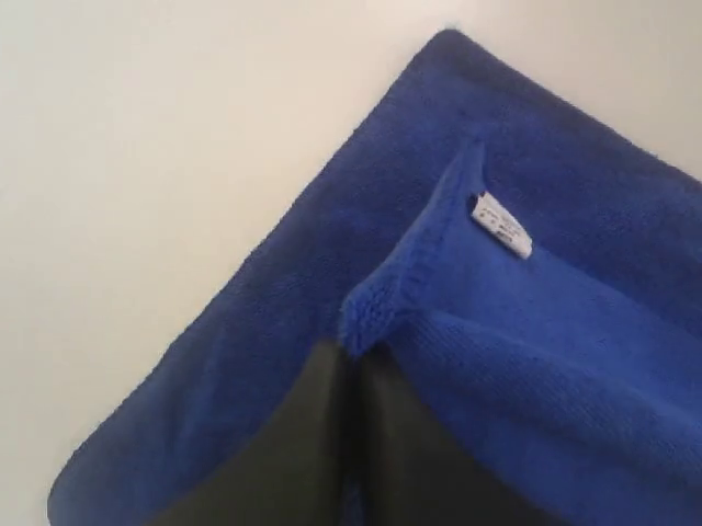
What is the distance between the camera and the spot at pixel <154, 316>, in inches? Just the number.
10.3

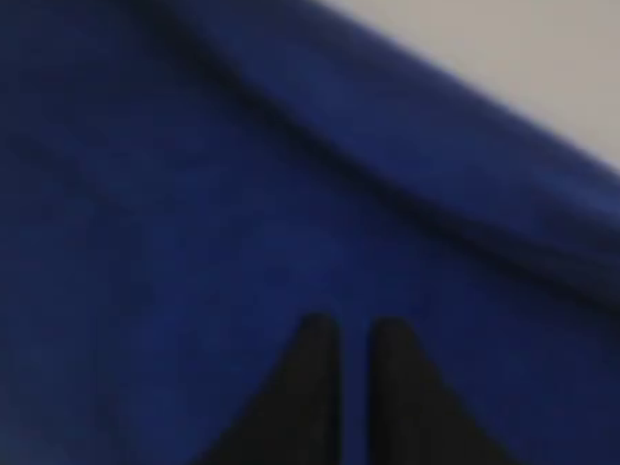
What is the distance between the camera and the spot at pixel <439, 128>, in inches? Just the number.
9.4

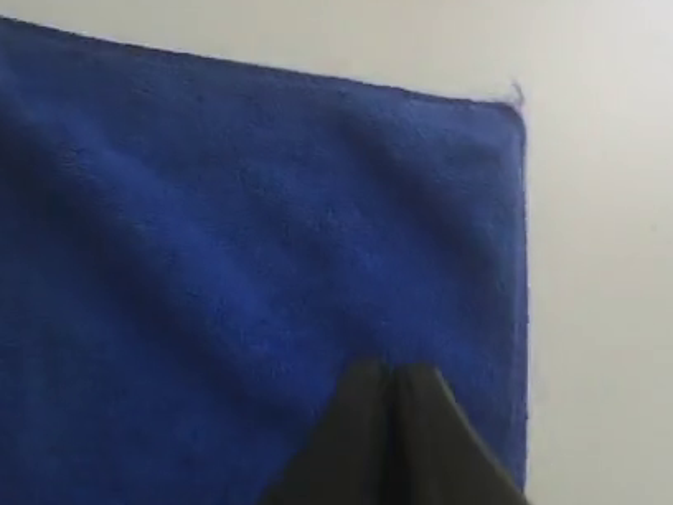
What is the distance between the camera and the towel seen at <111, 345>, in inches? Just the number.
10.6

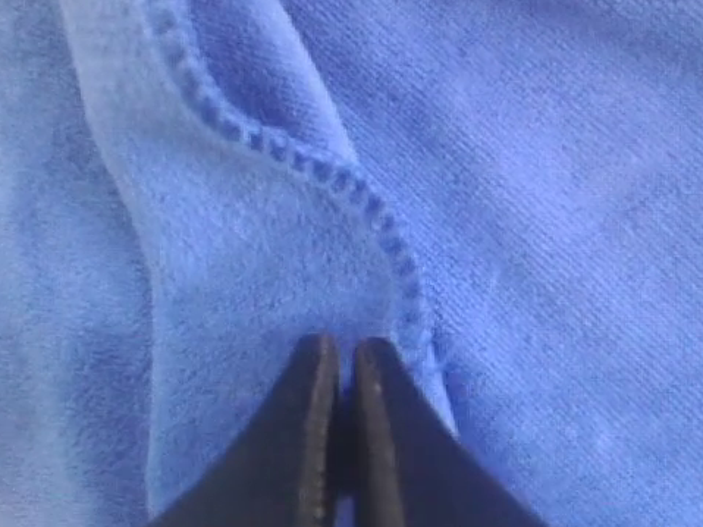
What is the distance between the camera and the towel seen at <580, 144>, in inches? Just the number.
4.9

